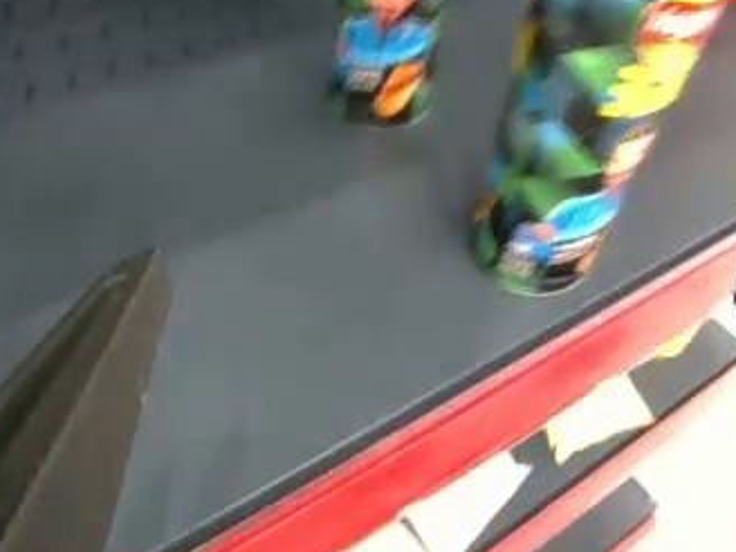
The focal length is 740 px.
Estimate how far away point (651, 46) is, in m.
0.286
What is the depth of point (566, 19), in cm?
29.3
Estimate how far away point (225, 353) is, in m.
0.337
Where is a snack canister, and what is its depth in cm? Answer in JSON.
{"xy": [624, 7], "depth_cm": 27.7}
